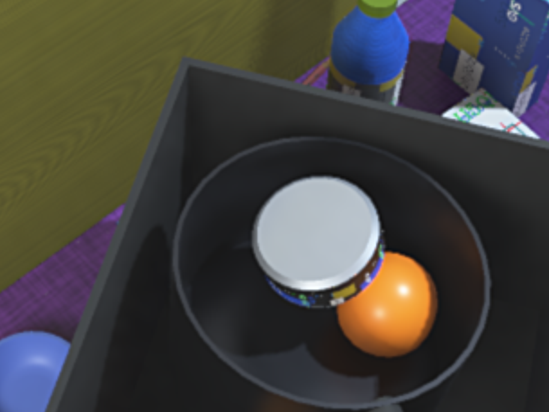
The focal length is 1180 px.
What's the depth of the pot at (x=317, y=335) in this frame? Approximately 84.7 cm.
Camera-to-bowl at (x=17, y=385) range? Approximately 91.2 cm.
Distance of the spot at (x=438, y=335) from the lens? Approximately 85.3 cm.
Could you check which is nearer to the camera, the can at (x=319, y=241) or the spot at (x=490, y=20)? The can at (x=319, y=241).
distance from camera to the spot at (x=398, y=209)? Approximately 83.8 cm.
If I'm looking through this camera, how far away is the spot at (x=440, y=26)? Approximately 111.5 cm.
